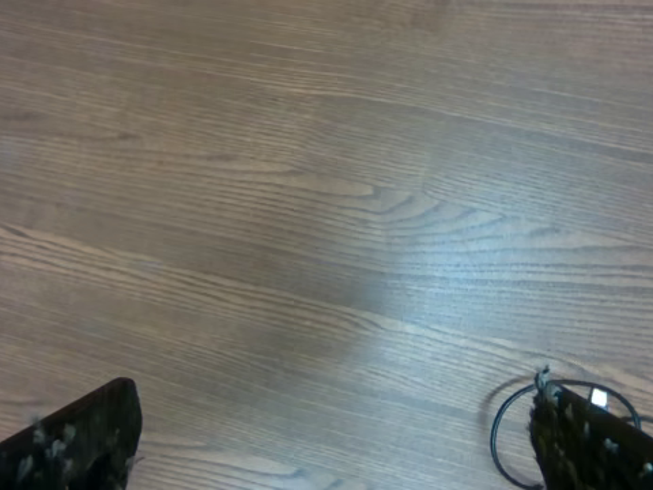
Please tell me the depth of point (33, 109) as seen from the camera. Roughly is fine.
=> Its depth is about 48 cm.
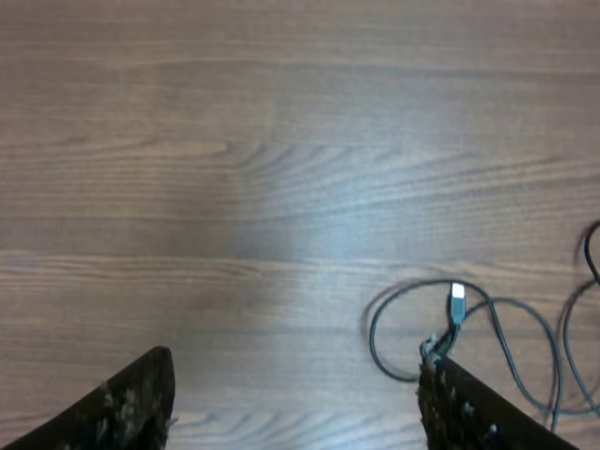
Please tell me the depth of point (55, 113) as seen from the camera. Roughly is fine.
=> Its depth is about 42 cm.
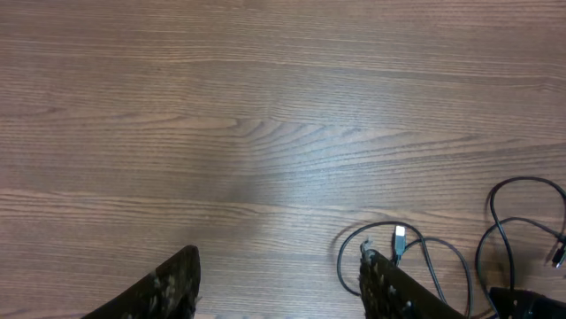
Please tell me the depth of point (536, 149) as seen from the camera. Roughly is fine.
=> Its depth is about 45 cm.
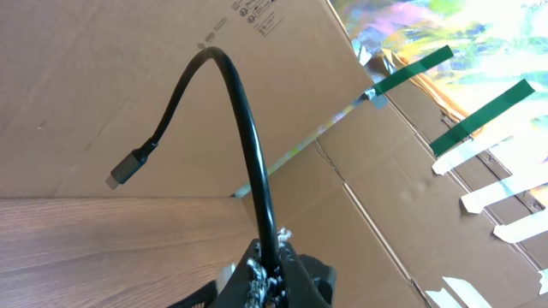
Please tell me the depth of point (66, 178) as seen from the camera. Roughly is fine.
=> Its depth is about 64 cm.
